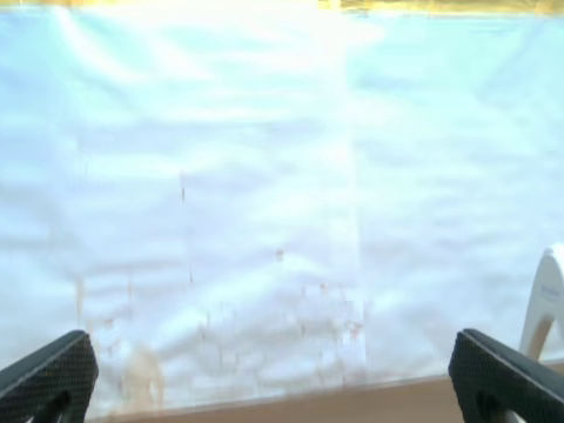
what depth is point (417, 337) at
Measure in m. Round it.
0.73 m.
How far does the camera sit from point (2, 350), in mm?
About 605 mm.
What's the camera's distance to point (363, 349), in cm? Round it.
About 71 cm.
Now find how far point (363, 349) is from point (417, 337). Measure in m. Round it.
It's about 0.11 m.
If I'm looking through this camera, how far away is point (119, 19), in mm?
That's 637 mm.
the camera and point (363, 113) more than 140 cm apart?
nope
